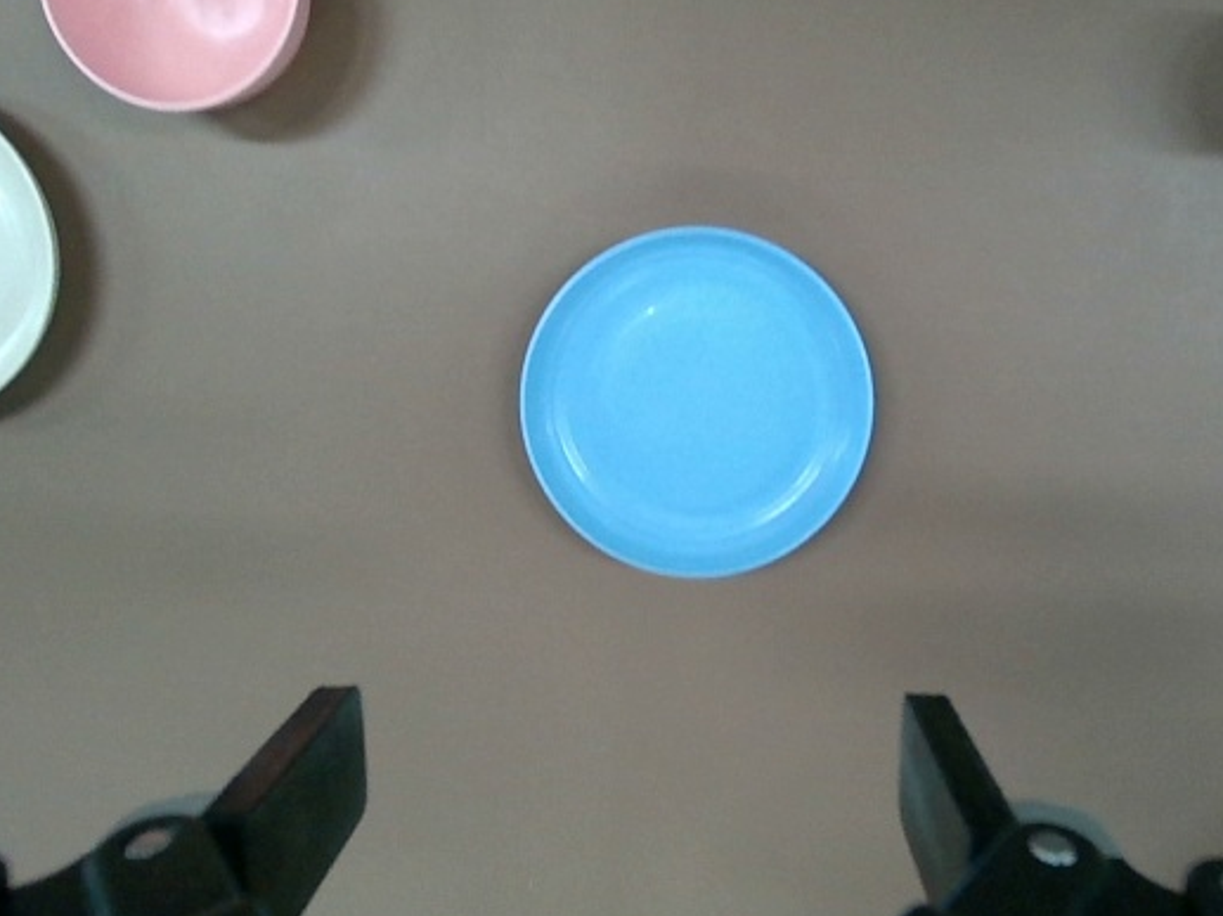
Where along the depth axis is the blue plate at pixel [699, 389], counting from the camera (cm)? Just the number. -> 53.1
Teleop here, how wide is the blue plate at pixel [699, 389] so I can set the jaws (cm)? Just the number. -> 19.9
